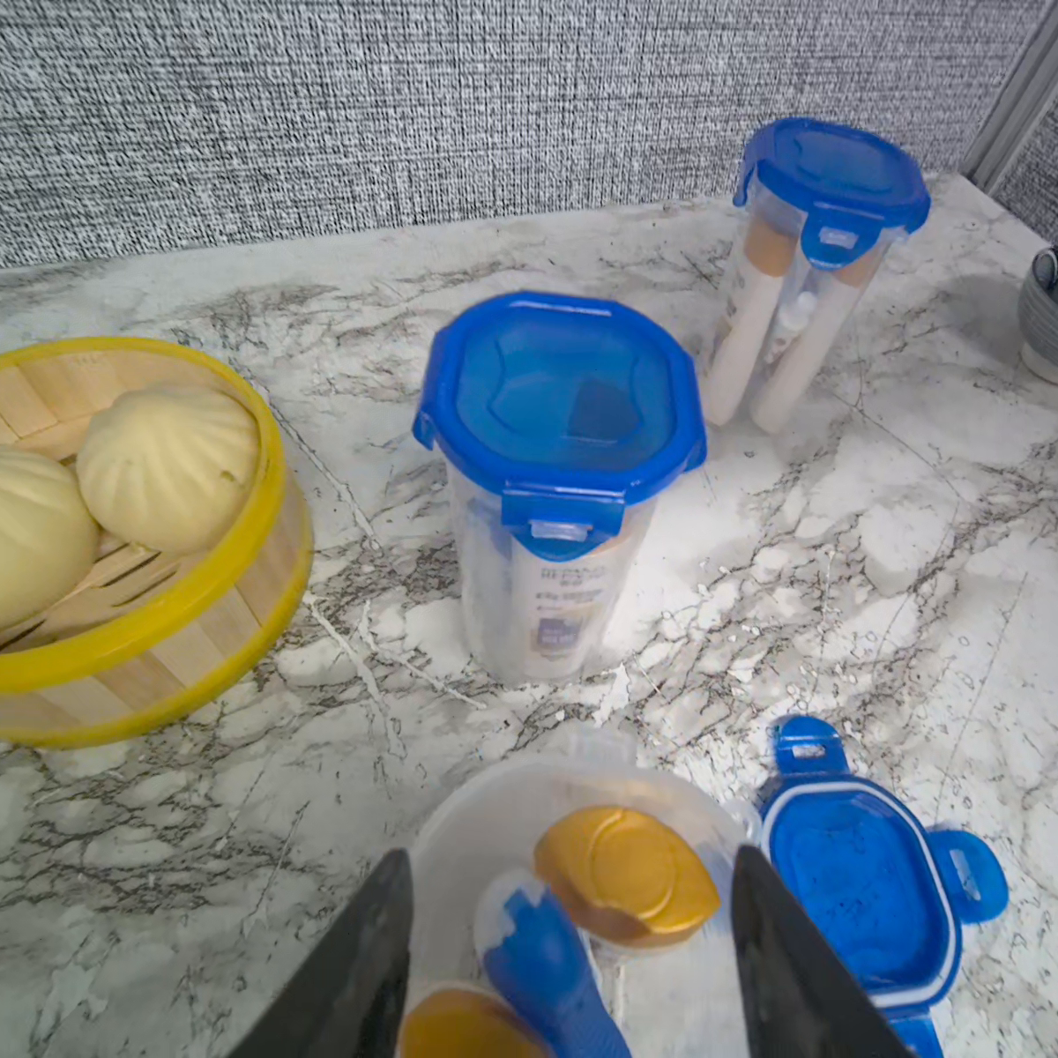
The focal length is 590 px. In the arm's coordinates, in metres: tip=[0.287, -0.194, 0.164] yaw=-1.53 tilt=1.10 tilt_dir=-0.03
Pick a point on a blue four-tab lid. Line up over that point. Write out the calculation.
Blue four-tab lid: pixel (561, 391)
Spot straight below the gripper: (506, 942)
Error right in the picture ≈ 0.002 m
Error up in the picture ≈ 0.120 m
Picture right, in the arm's axes = (cos(yaw), sin(yaw)) = (cos(-1.53), sin(-1.53)) = (0.041, -0.999)
Picture up, in the arm's axes = (-sin(yaw), cos(yaw)) = (0.999, 0.041)
Move = error right × picture right + error up × picture up = 0.002 × (0.041, -0.999) + 0.120 × (0.999, 0.041) = (0.120, 0.003) m
Goal = tip + move = (0.287, -0.194) + (0.120, 0.003) = (0.407, -0.191) m
Length of the move = √(0.120² + 0.003²) = 0.120 m
Lined up before the move (within 0.02 m)? 0.120 ≥ 0.02, so no
